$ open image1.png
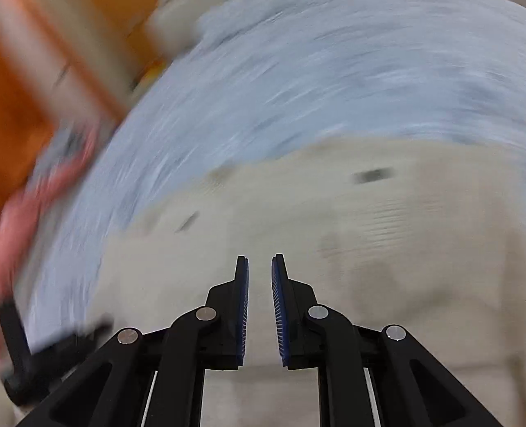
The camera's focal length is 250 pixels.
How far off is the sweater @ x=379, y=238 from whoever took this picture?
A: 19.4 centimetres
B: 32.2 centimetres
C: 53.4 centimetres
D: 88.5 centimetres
A: 19.4 centimetres
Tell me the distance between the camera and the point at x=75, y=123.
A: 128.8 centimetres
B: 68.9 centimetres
A: 128.8 centimetres
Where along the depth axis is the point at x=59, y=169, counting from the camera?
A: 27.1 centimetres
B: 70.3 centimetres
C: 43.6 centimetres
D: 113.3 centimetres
D: 113.3 centimetres
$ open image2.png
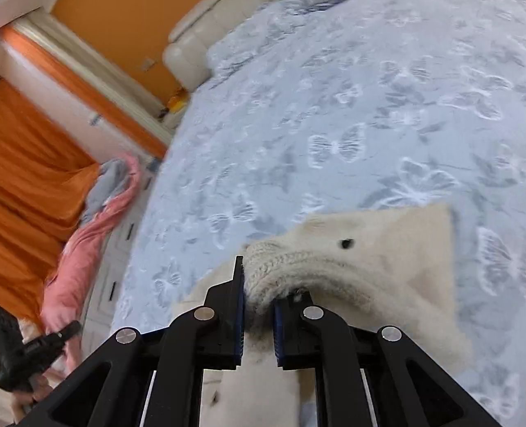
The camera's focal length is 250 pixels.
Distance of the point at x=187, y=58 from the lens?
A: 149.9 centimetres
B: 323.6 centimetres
A: 149.9 centimetres
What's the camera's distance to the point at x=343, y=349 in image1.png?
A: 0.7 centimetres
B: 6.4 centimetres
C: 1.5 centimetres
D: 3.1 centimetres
B: 6.4 centimetres
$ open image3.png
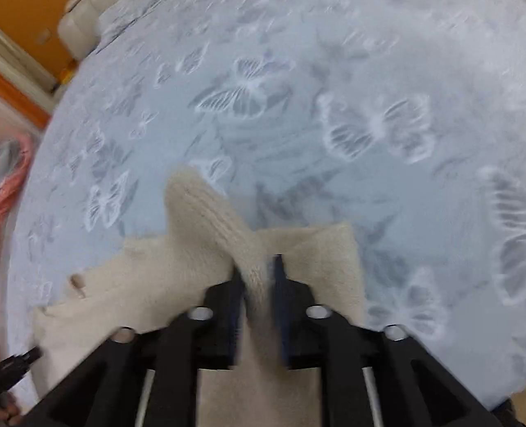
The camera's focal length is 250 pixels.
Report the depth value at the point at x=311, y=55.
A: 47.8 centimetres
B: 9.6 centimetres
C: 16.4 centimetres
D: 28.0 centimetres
D: 28.0 centimetres
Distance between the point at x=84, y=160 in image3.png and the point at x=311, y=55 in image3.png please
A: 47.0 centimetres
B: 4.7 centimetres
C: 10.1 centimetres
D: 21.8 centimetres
A: 47.0 centimetres
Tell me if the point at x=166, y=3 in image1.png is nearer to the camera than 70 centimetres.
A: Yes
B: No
B: No
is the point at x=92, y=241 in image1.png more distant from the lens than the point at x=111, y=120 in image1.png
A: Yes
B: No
B: No
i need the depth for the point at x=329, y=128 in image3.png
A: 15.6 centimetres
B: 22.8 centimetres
B: 22.8 centimetres
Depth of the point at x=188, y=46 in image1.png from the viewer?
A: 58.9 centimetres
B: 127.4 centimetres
B: 127.4 centimetres
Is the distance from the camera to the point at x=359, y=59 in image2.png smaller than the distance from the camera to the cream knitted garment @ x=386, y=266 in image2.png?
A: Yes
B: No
B: No
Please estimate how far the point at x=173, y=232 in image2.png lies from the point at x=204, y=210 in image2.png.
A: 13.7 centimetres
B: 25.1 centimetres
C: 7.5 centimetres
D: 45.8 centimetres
A: 13.7 centimetres
